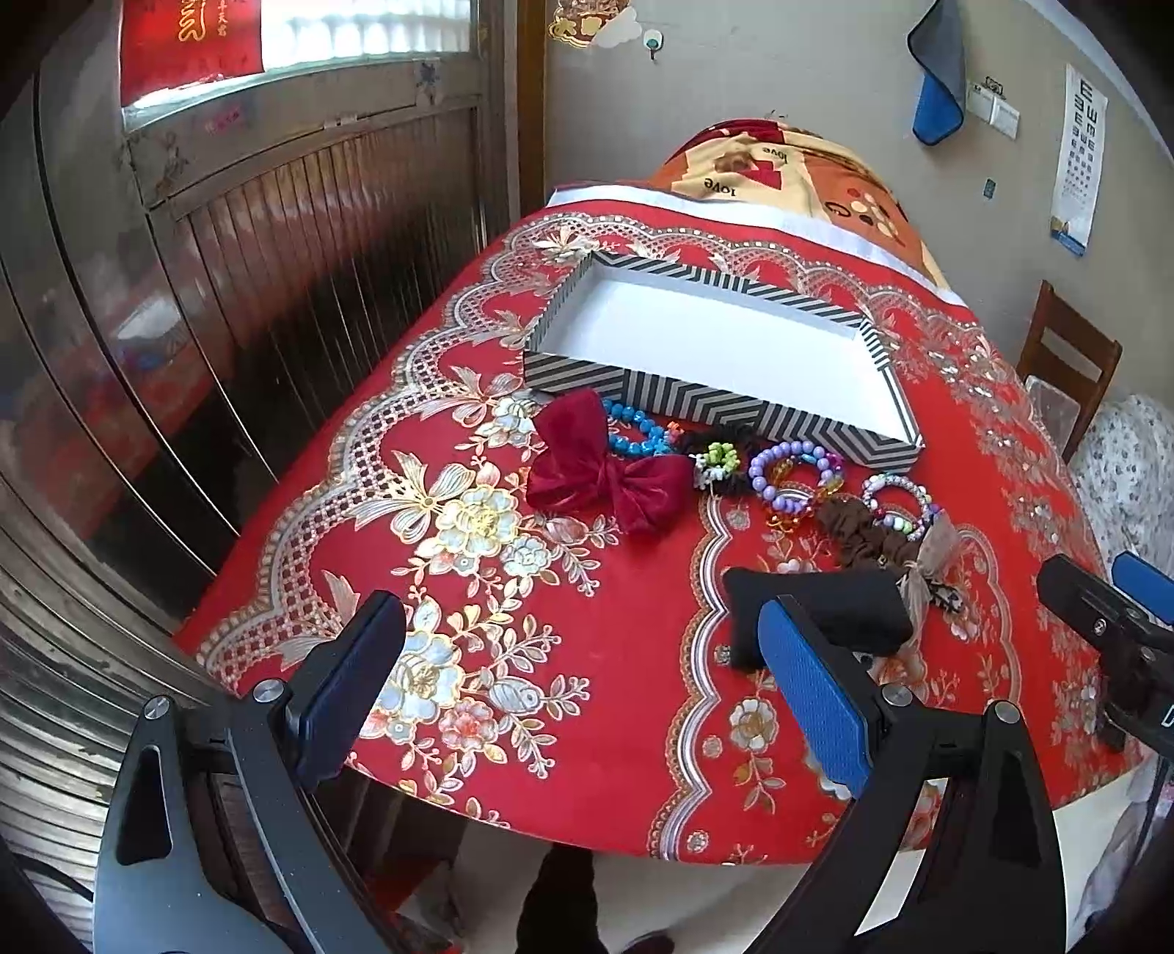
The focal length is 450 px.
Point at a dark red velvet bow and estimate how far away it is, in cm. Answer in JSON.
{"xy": [610, 474], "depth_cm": 27.5}
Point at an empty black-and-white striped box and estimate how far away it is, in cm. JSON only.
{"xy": [716, 412], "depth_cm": 31.8}
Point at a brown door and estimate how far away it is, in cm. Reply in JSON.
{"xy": [294, 221], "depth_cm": 33.2}
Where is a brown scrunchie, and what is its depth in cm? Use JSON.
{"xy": [863, 536], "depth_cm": 25.4}
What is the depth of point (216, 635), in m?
0.20
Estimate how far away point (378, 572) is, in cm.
24.8
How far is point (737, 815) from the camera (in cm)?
16.4
